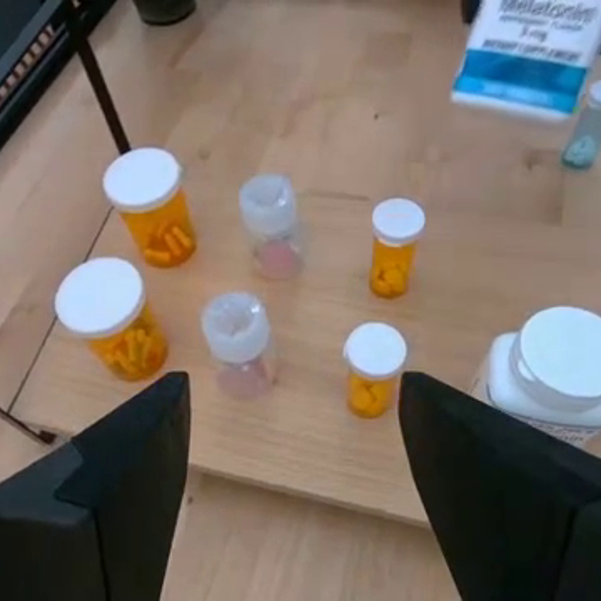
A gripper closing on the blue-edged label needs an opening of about 0.017 metres.
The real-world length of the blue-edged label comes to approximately 0.045 metres.
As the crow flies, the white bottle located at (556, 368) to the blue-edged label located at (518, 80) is 0.115 metres.
